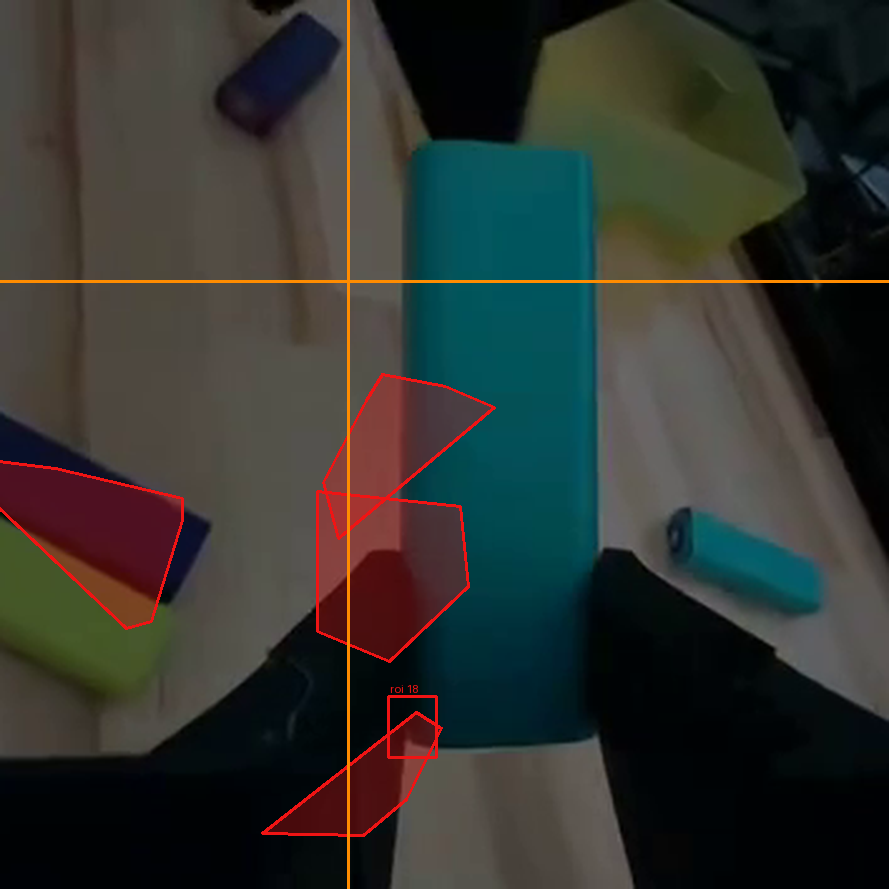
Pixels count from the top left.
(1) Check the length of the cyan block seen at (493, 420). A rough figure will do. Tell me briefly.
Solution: Around 0.07m, longest side.
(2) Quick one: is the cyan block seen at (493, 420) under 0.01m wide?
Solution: No.
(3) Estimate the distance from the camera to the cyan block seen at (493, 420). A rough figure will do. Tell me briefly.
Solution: I'd estimate 0.10m.
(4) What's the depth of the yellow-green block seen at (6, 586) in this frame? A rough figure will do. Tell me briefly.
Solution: I'd estimate 0.20m.
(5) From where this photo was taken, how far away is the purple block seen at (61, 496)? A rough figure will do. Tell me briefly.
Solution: I'd say 0.21m.
